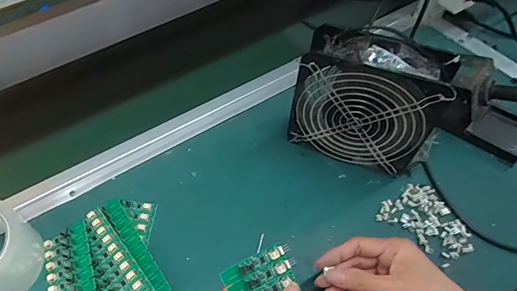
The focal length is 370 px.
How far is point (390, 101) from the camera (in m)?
0.401
